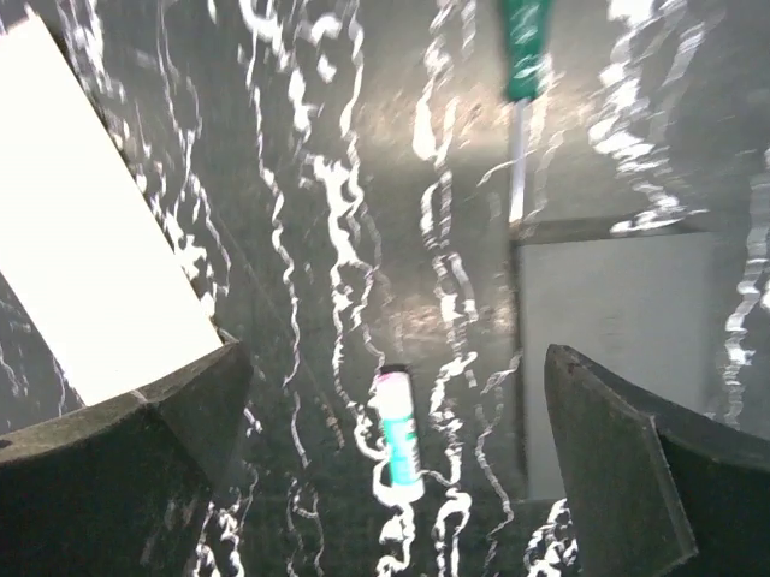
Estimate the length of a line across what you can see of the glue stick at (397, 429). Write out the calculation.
Actual size: about 9.3 cm
Opposite edges: (389, 366), (407, 502)
Size in pixels = sqrt((407 - 389)^2 + (502 - 366)^2) = 137 px
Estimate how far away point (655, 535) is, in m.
0.08
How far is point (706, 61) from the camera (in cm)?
27.4
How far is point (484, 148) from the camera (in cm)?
29.1
